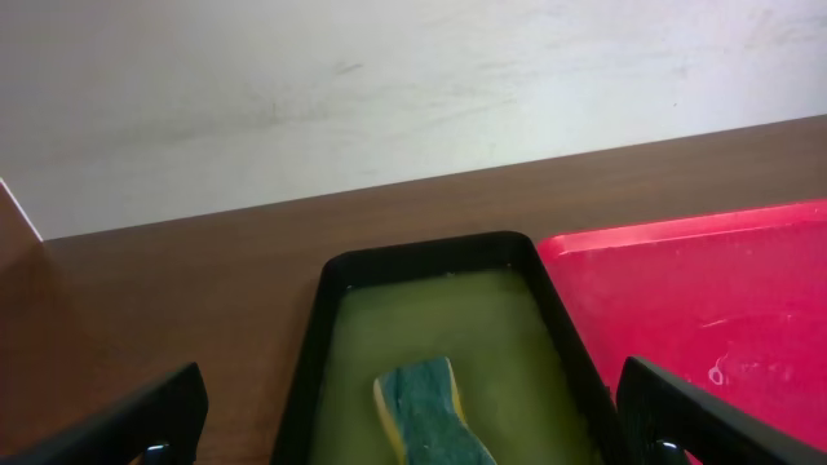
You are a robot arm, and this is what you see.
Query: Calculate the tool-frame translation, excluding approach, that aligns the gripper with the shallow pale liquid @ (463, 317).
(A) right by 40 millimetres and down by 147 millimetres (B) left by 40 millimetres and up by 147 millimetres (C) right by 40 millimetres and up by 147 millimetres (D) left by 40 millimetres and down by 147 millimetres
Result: A
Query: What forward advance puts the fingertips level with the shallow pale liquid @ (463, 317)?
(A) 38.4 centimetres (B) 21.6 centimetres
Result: B
